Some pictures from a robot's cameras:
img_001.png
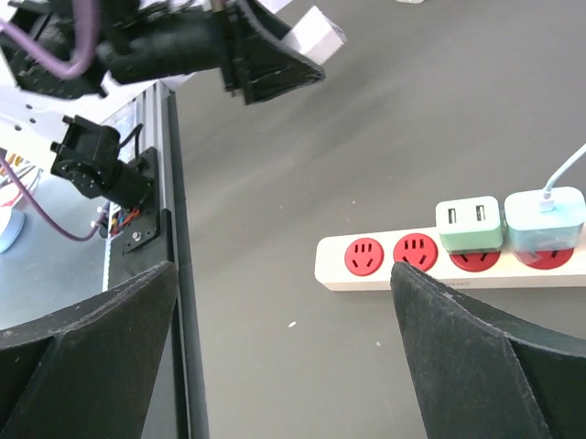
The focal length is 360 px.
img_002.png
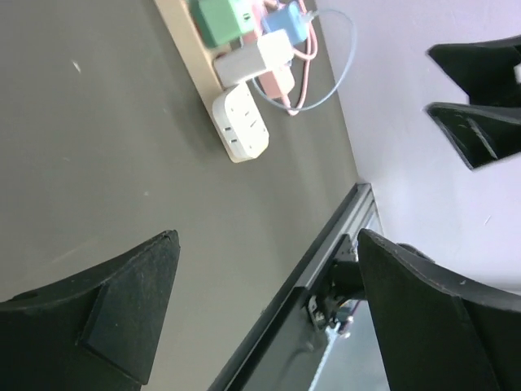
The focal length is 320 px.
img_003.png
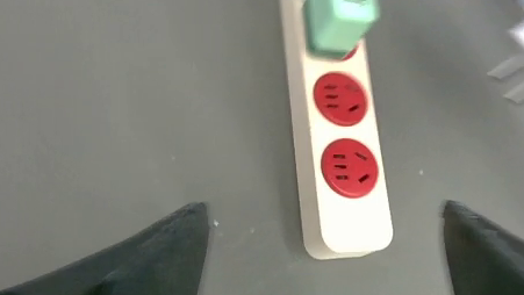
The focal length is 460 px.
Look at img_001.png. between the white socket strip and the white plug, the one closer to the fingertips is the white plug.
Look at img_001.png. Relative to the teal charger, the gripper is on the left.
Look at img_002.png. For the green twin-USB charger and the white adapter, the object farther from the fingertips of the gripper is the green twin-USB charger.
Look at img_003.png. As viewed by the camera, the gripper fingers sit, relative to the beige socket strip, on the left.
